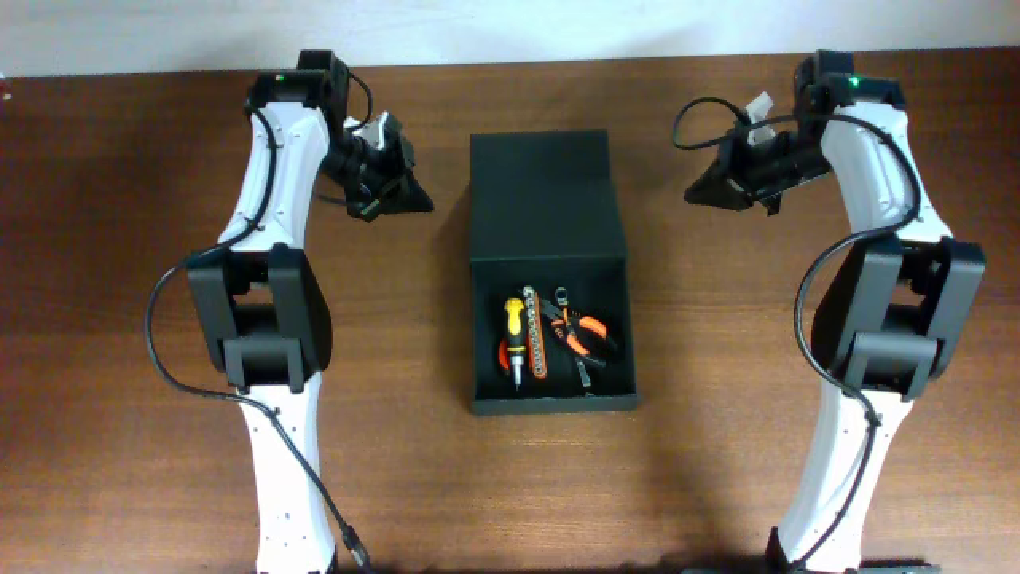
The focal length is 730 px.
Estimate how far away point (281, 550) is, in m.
0.67
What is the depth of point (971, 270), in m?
0.55
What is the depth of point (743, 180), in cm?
82.7
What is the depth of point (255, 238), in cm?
60.1
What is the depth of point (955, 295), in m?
0.56
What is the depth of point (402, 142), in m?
0.85
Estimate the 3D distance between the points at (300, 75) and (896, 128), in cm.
56.2
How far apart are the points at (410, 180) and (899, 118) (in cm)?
53.9
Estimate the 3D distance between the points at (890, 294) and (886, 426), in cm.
12.4
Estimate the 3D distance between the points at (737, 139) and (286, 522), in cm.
62.7
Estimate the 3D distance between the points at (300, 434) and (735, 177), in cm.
53.9
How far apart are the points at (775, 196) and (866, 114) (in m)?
0.21
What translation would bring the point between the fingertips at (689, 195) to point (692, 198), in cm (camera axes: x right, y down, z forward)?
0.0, 0.6, -1.6
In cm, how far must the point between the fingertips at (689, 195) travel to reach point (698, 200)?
2.4
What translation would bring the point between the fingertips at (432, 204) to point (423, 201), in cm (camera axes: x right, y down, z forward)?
-0.8, 0.0, -3.2
